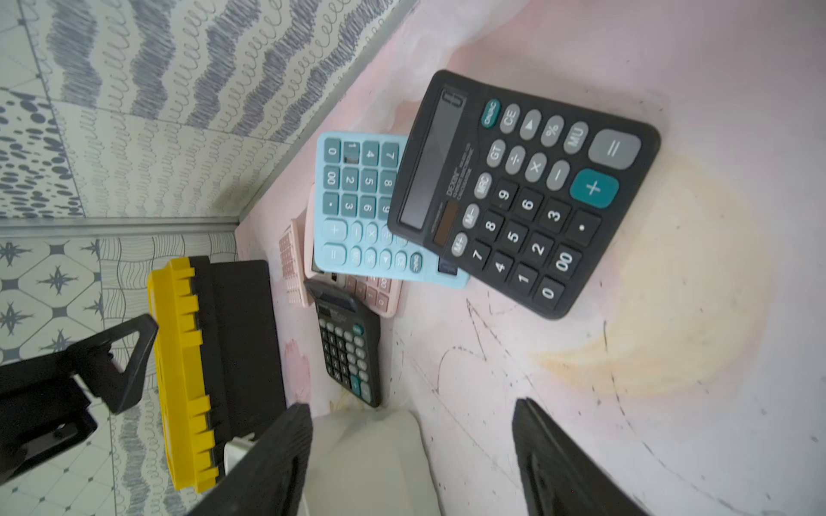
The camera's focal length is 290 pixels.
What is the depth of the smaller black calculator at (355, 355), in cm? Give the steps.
True span ~ 14.1 cm
Opposite edges: (338, 287), (368, 404)
Span in the image = sqrt((368 - 338)**2 + (404 - 287)**2) = 121 px
Depth = focal length * true span / span in the image = 290 * 14.1 / 121 = 33.8 cm
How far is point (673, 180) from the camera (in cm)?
15.6
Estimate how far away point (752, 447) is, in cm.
14.3
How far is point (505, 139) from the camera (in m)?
0.194
